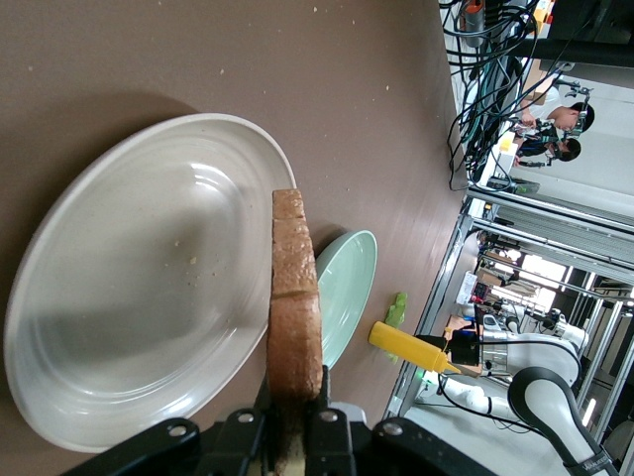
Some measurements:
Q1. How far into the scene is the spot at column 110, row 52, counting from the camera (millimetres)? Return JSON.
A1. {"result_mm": 162}

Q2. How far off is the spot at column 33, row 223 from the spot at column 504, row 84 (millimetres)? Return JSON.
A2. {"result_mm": 1034}

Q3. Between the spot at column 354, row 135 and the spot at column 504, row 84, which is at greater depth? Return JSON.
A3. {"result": "spot at column 504, row 84"}

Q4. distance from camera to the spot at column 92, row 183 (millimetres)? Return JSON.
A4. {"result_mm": 156}

